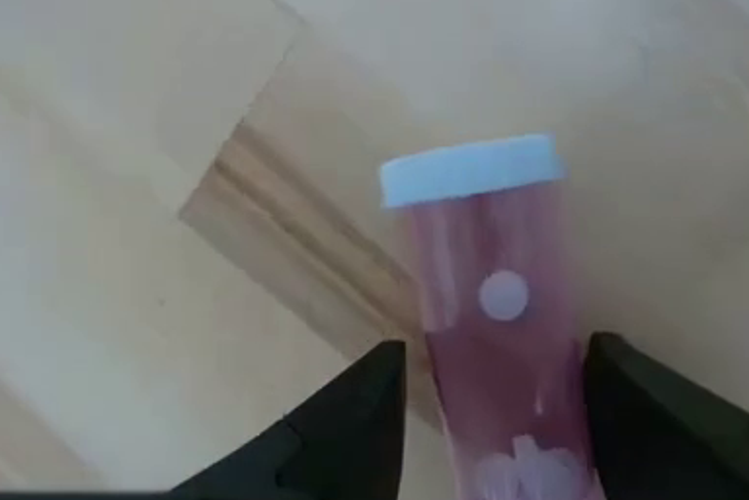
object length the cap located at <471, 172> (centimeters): 2.6
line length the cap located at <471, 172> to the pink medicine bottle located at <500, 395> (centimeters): 3.4
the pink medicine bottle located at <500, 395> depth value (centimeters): 9.6
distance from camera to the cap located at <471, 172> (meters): 0.090
